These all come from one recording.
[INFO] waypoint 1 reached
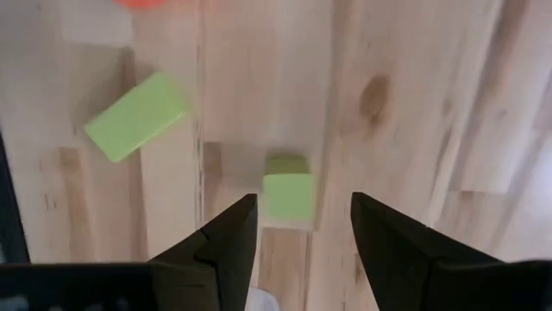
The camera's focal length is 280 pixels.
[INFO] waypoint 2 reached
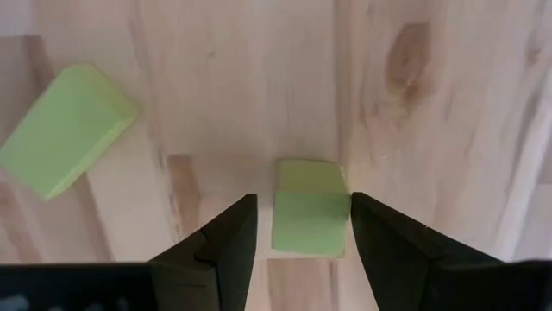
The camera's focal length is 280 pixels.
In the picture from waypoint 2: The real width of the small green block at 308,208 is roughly 0.029 metres.
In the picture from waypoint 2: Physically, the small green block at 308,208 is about 0.043 metres in length.
